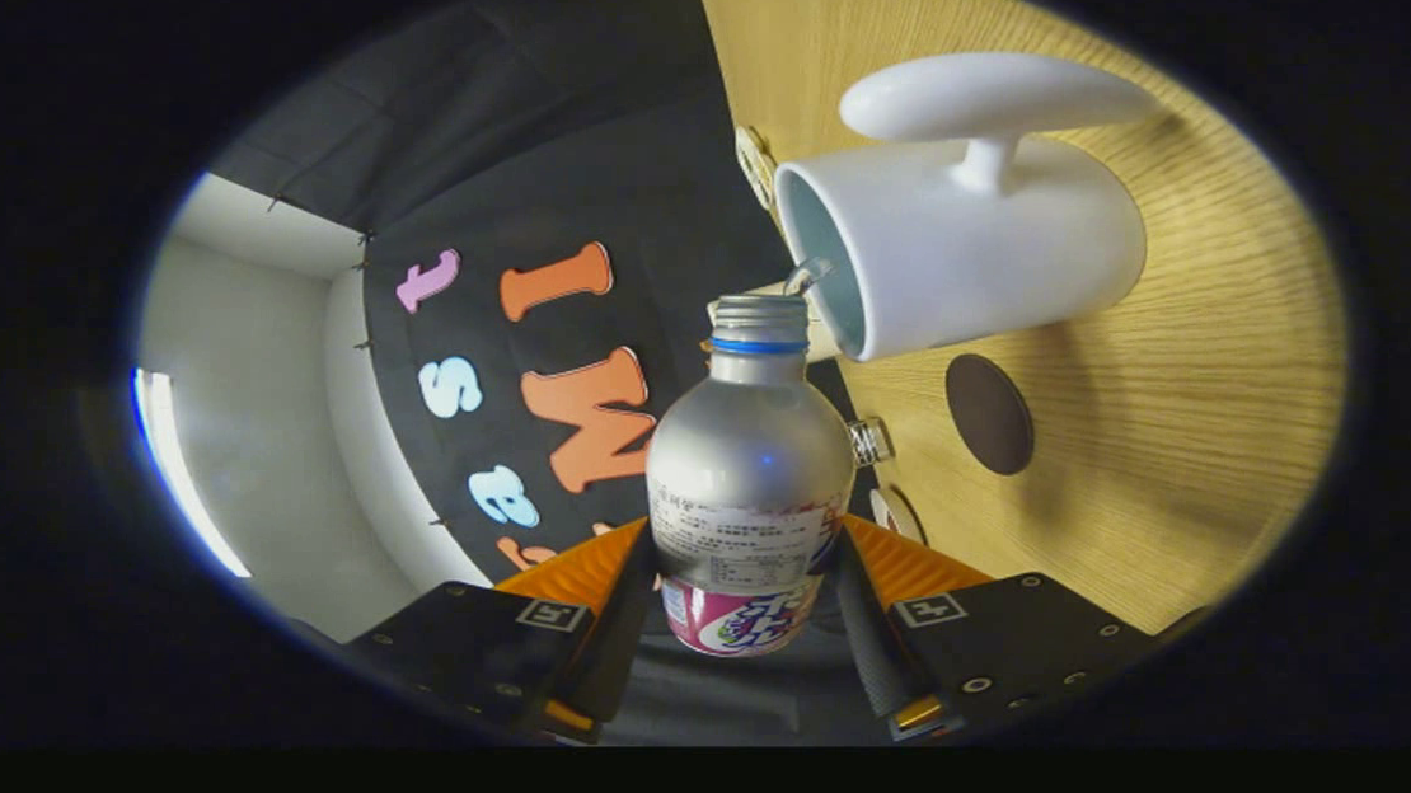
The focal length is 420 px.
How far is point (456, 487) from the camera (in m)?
0.943
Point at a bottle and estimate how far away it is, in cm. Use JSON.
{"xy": [749, 464], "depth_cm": 9.9}
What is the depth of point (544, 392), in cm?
88.3
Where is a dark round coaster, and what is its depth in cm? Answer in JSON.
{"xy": [980, 392], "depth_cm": 21.9}
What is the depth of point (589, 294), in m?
0.848
